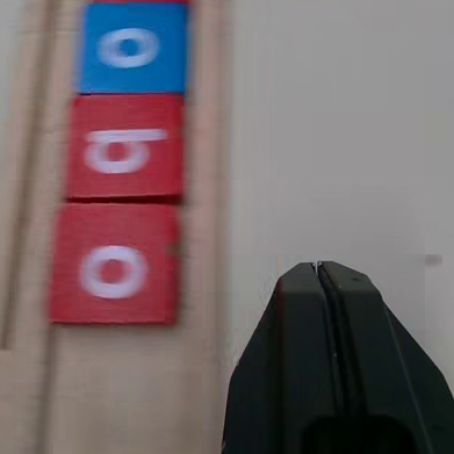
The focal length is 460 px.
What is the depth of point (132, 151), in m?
0.130
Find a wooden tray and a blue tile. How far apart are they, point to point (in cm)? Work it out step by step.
Wooden tray: pixel (73, 406), depth ~ 11.3 cm
Blue tile: pixel (132, 49), depth ~ 14.0 cm
Gap across the image ~ 10.0 cm
Depth gap = 14.0 - 11.3 = 2.7 cm
Distance = sqrt(gap across the image**2 + depth gap**2) = sqrt(10.0**2 + 2.7**2) = 10.4 cm
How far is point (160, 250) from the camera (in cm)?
12.2
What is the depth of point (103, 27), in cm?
14.2
